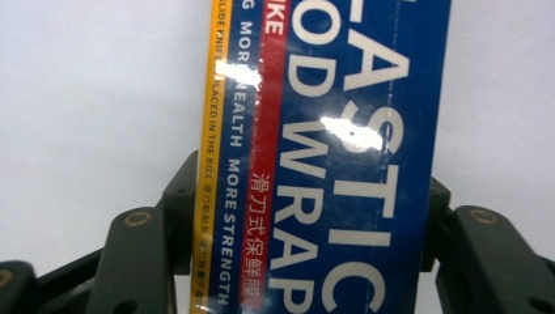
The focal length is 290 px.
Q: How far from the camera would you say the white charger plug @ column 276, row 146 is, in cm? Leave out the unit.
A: no white charger plug visible
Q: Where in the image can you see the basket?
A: not in the image
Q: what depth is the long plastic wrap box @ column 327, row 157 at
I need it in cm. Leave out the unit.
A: 7.0
